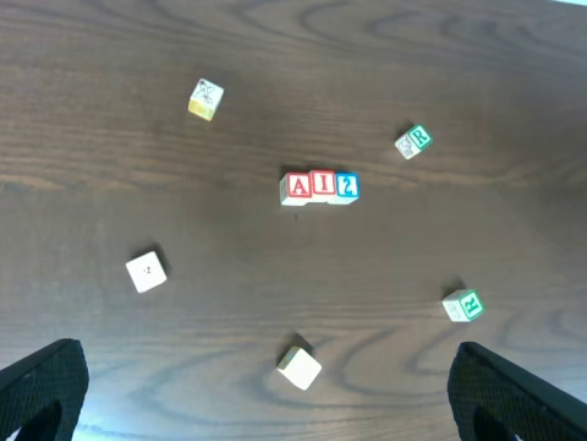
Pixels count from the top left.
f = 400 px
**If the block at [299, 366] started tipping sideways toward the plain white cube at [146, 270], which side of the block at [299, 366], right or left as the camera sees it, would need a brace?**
left

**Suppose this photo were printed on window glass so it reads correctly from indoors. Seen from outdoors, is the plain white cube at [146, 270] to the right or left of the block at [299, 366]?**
right

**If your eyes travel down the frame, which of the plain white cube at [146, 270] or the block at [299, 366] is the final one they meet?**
the block

